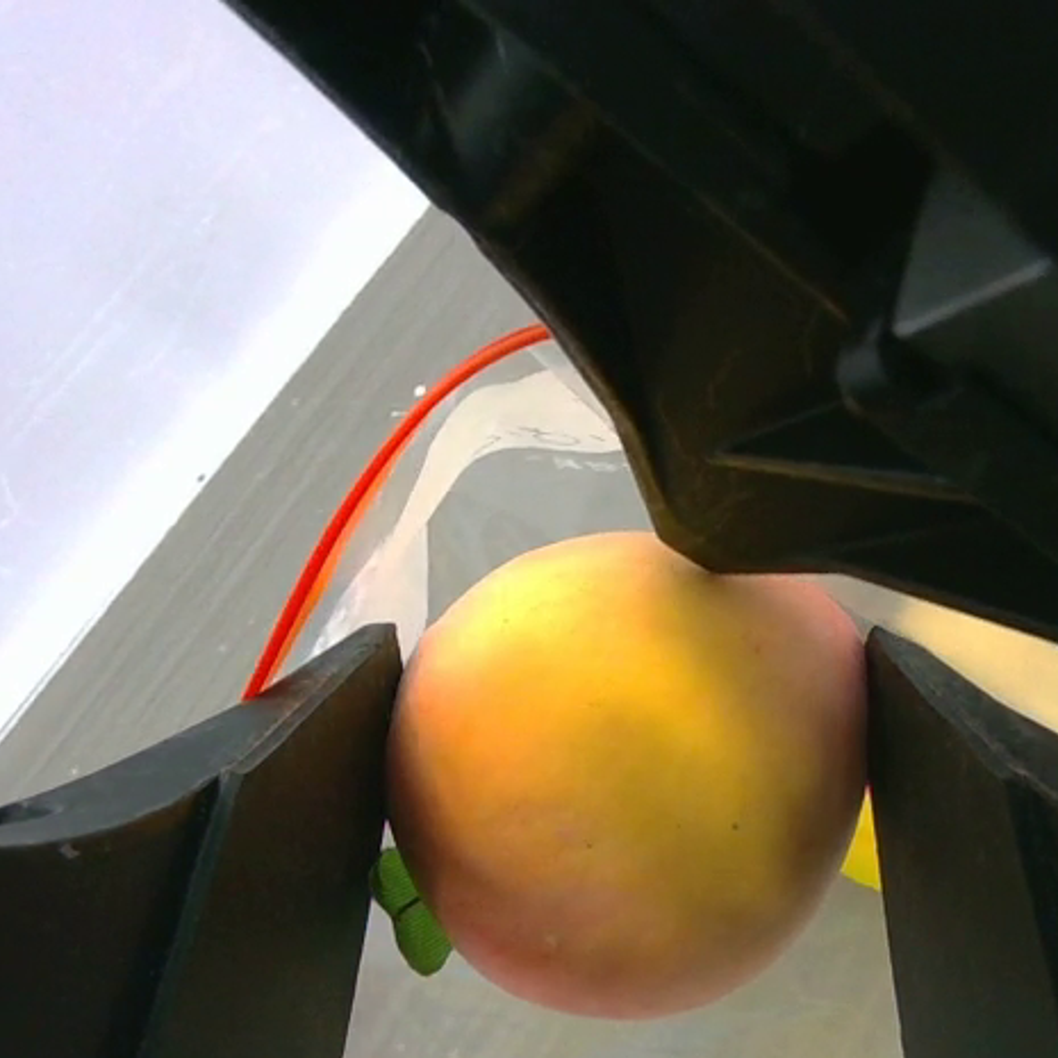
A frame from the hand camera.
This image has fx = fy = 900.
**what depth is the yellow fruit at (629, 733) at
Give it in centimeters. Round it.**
11 centimeters.

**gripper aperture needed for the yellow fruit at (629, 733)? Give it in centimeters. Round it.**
Around 7 centimeters, I'd say.

